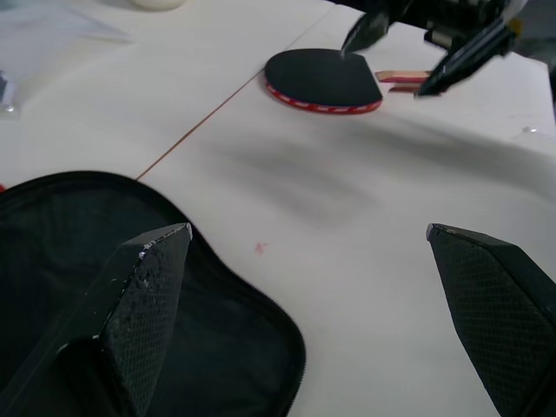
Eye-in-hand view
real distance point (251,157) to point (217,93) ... 12 cm
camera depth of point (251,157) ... 34 cm
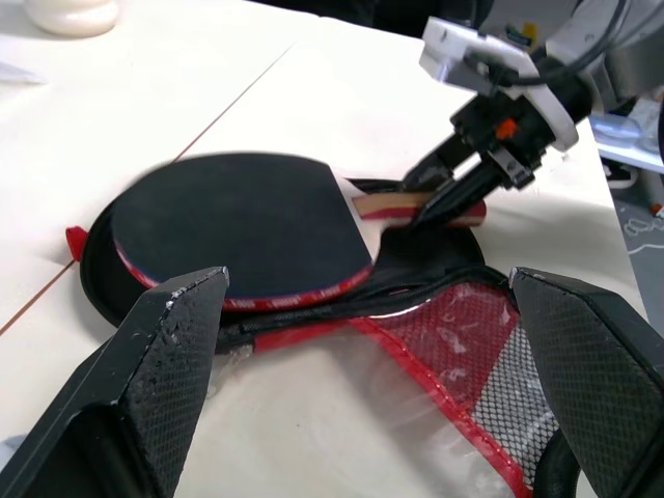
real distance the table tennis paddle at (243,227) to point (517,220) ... 23 cm
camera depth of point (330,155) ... 37 cm
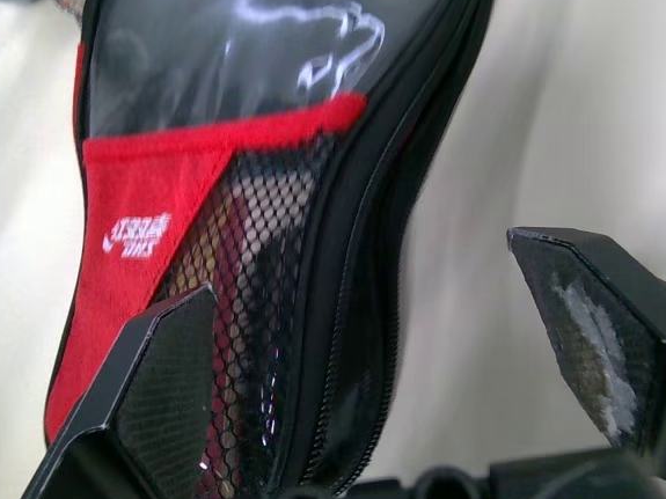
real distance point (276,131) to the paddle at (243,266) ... 4 cm
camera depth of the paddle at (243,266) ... 13 cm
